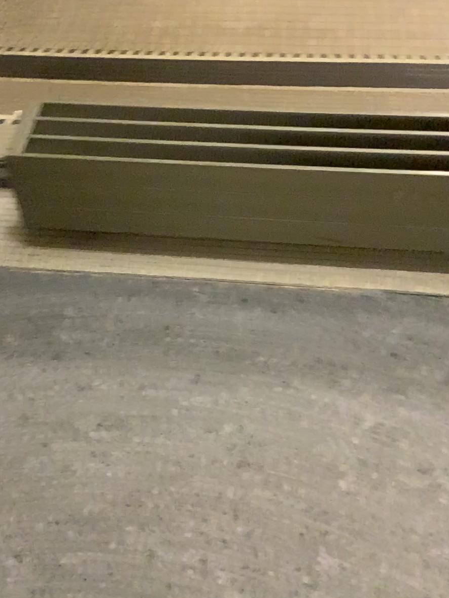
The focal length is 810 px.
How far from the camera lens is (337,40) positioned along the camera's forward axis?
8.08ft

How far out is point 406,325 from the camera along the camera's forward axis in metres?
1.70

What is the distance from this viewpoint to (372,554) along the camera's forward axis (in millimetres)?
1378

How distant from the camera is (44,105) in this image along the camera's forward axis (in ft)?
5.78

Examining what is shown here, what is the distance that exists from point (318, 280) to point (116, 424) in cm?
55

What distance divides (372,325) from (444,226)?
0.83ft

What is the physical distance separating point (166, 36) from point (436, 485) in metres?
1.67

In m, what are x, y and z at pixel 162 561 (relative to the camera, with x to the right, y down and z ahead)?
(-0.10, 0.44, 1.37)

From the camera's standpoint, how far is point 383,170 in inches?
63.4

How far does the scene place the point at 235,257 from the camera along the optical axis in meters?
1.84

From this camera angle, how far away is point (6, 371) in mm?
1622

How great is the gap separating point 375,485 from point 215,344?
0.42 meters

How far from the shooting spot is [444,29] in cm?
249

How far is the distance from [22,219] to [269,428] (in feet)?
2.39

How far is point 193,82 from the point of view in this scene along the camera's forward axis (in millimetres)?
2267

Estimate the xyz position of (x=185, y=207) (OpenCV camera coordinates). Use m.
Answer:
(-0.08, -0.19, 1.69)

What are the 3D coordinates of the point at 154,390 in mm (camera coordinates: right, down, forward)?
(-138, 181, 1593)
